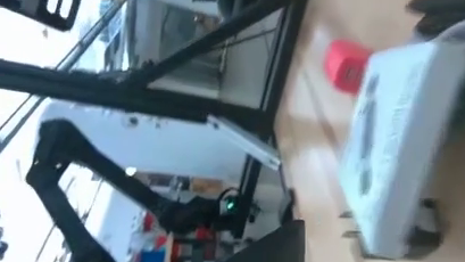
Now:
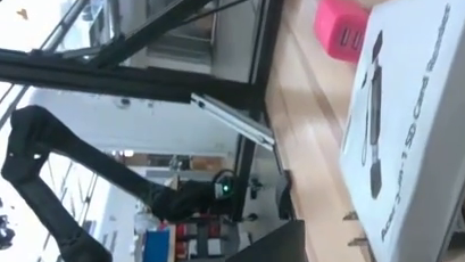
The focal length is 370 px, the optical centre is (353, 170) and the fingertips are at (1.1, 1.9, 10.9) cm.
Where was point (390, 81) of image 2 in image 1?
[379, 110]
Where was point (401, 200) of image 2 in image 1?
[381, 192]
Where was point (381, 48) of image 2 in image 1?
[376, 87]
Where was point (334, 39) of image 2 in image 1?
[340, 77]
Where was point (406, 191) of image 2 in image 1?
[385, 186]
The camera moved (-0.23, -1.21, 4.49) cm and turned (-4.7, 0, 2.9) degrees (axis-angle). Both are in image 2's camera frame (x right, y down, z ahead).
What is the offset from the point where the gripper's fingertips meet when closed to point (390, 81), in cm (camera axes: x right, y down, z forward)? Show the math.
Match in image 1: (379, 110)
Lens distortion: small
Without the rotation = (379, 110) rotated by (4.7, 0, -2.9) degrees = (376, 77)
Parallax in x = 376 − 390 = -14 px
Pixels from centre = 376 − 353 = 23 px
Depth = (focal length × move right − pixels from centre × move ahead) ÷ parallax = (370 × (-0.23) − 23 × 4.49) ÷ (-14) = (-85.1 − 103.27) ÷ (-14) = -188.37 ÷ (-14) = 13.5 cm
Right of the camera = (x − centre x) × depth ÷ focal length = (390 − 353) × 13.5 ÷ 370 = 1.4 cm
Down from the camera = (y − centre y) × depth ÷ focal length = (81 − 170) × 13.5 ÷ 370 = -3.2 cm
From the fingertips = (right, down, depth) − fingertips = (1.4, -3.2, 13.5) − (1.1, 1.9, 10.9) = (0.3, -5.1, 2.6) cm
Is that point where the fingertips would close? no
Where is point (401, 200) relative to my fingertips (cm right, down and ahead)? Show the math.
Match in image 1: (381, 192)
Lens distortion: small
Without the rotation = (381, 192) rotated by (4.7, 0, -2.9) degrees = (381, 160)
Parallax in y = 160 − 200 = -40 px
Pixels from centre = 160 − 170 = -10 px
Depth = (focal length × move down − pixels from centre × move ahead) ÷ parallax = (370 × (-1.21) − (-10) × 4.49) ÷ (-40) = (-447.7 − (-44.9)) ÷ (-40) = -402.8 ÷ (-40) = 10.1 cm
Right of the camera = (x − centre x) × depth ÷ focal length = (401 − 353) × 10.1 ÷ 370 = 1.3 cm
Down from the camera = (y − centre y) × depth ÷ focal length = (200 − 170) × 10.1 ÷ 370 = 0.8 cm
From the fingertips = (right, down, depth) − fingertips = (1.3, 0.8, 10.1) − (1.1, 1.9, 10.9) = (0.2, -1.1, -0.8) cm
Is that point where the fingertips would close? maybe
